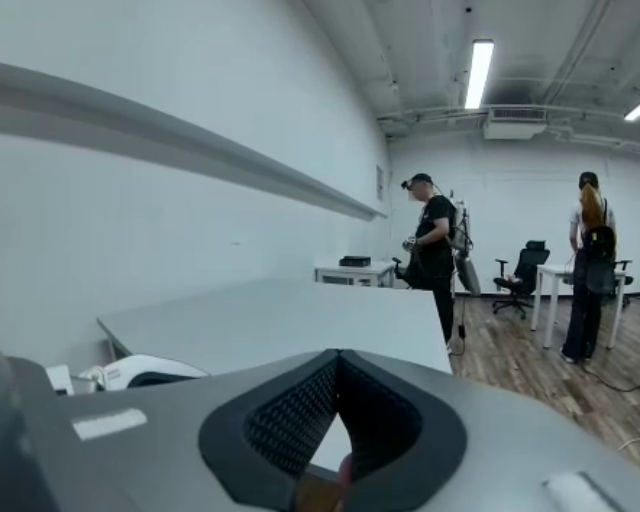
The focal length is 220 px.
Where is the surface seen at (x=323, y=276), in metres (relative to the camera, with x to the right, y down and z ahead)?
(0.029, 0.181, 1.878)

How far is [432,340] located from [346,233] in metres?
2.02

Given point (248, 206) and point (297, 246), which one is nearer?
point (248, 206)

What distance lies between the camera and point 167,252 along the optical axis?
0.84 meters

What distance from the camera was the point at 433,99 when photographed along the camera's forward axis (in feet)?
8.26

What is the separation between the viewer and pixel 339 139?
1896 millimetres

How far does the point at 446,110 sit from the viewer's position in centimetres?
257.8

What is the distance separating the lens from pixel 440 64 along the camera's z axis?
73.07 inches

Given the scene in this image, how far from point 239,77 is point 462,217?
5.788 feet

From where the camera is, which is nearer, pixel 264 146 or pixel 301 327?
pixel 301 327

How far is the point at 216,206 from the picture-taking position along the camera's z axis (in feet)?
3.45

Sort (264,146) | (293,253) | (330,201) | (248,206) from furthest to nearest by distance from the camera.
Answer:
(330,201)
(293,253)
(248,206)
(264,146)

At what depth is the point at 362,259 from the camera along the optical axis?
1.95 metres

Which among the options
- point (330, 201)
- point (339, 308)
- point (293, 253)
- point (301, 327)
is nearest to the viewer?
point (301, 327)

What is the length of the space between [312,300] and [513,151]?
406.3 centimetres

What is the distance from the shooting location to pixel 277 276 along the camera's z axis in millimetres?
1465

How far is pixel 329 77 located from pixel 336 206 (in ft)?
4.17

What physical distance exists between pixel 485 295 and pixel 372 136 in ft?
10.25

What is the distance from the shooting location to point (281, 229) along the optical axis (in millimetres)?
1498

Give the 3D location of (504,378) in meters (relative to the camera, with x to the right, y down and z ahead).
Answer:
(1.317, 0.921, 1.157)

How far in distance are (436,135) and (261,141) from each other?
3476mm

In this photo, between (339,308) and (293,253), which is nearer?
(339,308)

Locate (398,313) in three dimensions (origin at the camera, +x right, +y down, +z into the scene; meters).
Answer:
(0.259, 0.193, 0.686)
